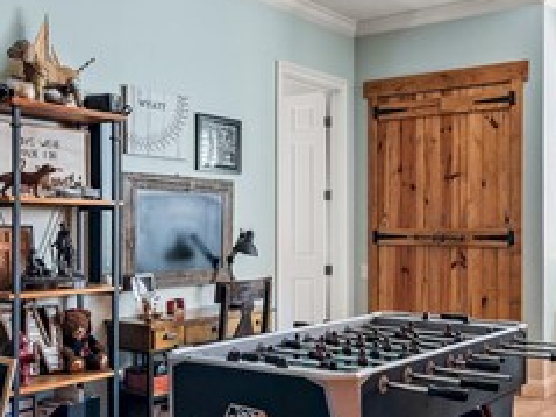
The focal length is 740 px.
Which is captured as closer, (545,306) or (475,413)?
(475,413)

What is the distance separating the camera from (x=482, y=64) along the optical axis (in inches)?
226

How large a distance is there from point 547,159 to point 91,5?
3.38 m

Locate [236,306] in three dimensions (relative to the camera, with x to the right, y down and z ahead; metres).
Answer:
(-0.24, 0.59, 4.46)

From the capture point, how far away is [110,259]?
14.0 feet

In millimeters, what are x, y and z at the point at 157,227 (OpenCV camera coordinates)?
(-737, 117, 4646)

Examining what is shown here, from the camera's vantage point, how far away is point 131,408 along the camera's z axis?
4.21 m

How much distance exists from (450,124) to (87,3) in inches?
118

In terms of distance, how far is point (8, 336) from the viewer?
372cm

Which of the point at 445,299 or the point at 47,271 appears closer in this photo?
the point at 47,271

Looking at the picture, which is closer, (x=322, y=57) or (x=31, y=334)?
(x=31, y=334)

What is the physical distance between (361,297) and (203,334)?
7.48ft

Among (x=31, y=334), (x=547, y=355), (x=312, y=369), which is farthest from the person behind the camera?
(x=31, y=334)

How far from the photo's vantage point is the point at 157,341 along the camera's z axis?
13.3 ft

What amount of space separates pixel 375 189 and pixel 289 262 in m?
1.10

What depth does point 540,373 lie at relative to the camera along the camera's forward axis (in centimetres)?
542

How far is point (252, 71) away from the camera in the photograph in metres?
5.39

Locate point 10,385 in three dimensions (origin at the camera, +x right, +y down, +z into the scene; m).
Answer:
(-1.17, 0.78, 3.33)

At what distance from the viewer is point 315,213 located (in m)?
6.11

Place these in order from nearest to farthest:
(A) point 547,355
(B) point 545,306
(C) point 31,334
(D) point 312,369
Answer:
(D) point 312,369 < (A) point 547,355 < (C) point 31,334 < (B) point 545,306

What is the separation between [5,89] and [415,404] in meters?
2.35

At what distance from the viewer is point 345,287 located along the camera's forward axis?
631 cm

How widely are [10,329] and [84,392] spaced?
0.61 metres
